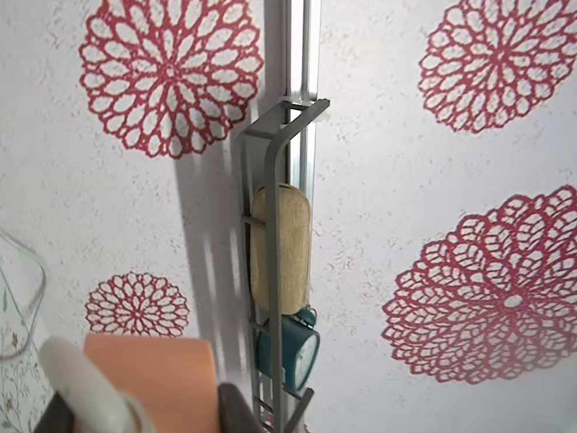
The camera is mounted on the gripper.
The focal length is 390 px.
Q1. From the camera, how far is the point at (223, 79)?
A1. 0.442 m from the camera.

Q2. How far into the scene is the point at (5, 305), counting from the camera?
A2. Maybe 0.433 m.

Q3. The point at (139, 40) — depth?
A3. I'd say 0.390 m.

Q4. Taking depth into account, what's the distance between the point at (223, 79) and the point at (249, 165)?
A4. About 0.113 m, straight-line.

Q5. Which is nearer to the camera, would you say: the point at (490, 311) or the point at (360, 49)?
A5. Looks like the point at (360, 49).

